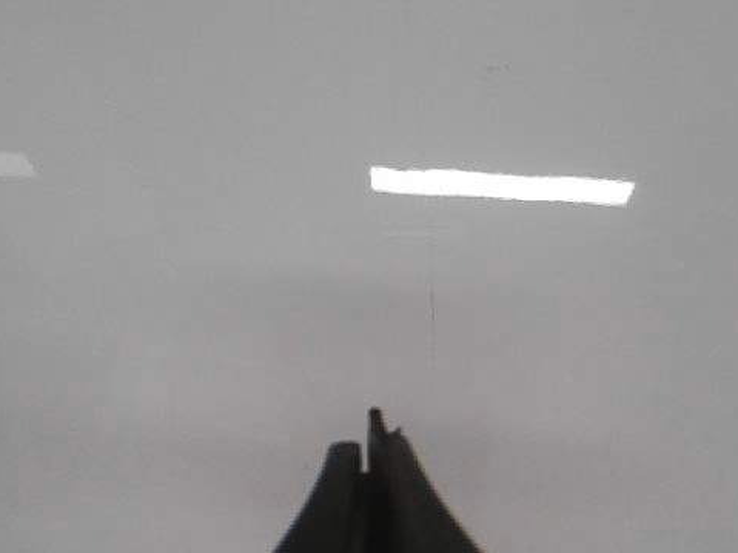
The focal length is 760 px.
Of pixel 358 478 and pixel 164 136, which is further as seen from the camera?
pixel 164 136

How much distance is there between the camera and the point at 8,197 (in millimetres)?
327

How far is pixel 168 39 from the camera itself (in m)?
0.318

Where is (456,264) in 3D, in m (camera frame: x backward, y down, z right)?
(-0.313, -0.005, 0.036)

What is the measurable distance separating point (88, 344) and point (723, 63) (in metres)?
0.283

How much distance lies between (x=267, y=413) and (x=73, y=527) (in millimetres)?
102

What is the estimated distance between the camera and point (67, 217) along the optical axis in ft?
1.067

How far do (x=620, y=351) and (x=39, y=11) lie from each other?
10.99 inches

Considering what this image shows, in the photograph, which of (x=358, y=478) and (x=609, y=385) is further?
(x=609, y=385)

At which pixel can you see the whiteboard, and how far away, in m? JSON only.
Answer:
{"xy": [103, 325], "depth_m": 0.327}

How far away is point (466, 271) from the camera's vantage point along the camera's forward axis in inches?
12.30

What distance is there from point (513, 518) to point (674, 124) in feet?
0.566

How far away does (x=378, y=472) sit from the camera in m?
0.100

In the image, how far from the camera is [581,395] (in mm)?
313

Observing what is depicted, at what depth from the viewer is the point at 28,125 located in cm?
32.4

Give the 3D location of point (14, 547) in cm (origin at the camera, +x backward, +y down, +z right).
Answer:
(-33.7, 12.1, -15.8)

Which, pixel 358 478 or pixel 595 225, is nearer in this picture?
pixel 358 478

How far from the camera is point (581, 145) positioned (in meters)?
0.306
